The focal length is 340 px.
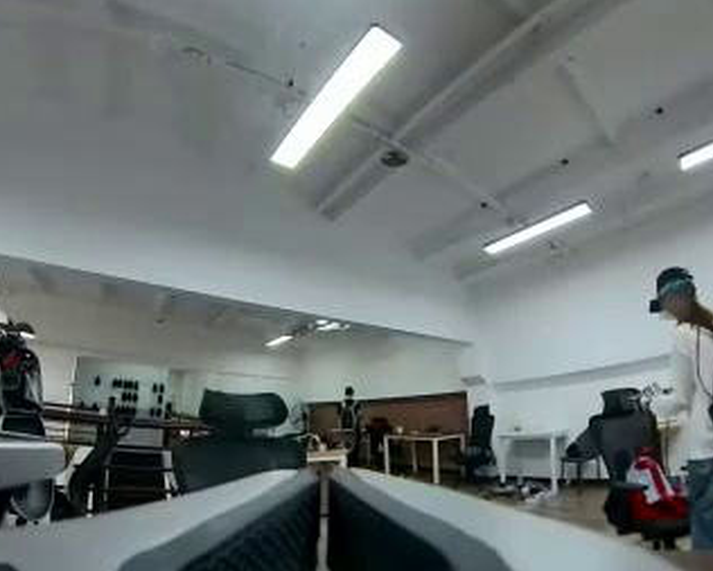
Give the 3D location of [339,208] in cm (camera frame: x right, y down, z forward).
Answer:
(-19.1, -89.9, 393.9)

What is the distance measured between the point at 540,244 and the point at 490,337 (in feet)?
5.137

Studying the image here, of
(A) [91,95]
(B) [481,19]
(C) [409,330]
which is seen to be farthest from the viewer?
(C) [409,330]

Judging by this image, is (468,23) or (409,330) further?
(409,330)

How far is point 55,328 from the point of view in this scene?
176.71 inches

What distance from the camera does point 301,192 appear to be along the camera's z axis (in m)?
3.911

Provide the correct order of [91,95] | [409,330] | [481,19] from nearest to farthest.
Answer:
1. [481,19]
2. [91,95]
3. [409,330]

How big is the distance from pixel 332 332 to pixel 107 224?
4338 mm

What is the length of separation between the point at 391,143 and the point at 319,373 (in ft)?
14.635

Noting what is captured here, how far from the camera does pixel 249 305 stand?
324.2 centimetres

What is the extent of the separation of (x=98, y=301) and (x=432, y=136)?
5626 mm

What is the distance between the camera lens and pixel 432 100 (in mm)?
2575

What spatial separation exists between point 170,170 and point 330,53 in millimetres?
1957

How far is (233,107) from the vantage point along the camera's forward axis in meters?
2.795

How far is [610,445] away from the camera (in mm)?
1699

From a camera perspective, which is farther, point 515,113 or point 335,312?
point 335,312

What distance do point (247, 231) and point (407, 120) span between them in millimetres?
1921

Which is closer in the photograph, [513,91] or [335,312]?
[513,91]

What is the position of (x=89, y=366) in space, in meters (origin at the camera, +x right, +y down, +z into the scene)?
(-4.263, 1.278, 4.411)

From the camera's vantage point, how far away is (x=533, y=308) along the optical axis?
4.589 metres

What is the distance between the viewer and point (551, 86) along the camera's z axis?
2499 mm

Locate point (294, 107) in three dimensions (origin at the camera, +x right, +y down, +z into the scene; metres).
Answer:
(-0.414, -1.251, 2.213)

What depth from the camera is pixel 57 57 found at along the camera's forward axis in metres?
2.006
